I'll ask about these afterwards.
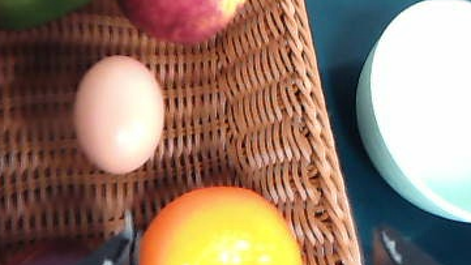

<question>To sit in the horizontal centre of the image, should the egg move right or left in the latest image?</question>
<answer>right</answer>
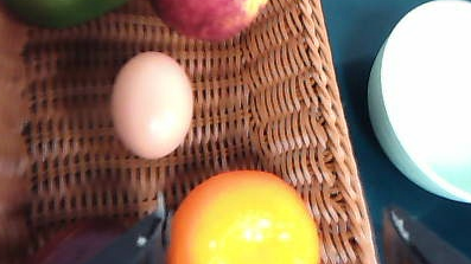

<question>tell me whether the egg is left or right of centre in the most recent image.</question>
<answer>left</answer>
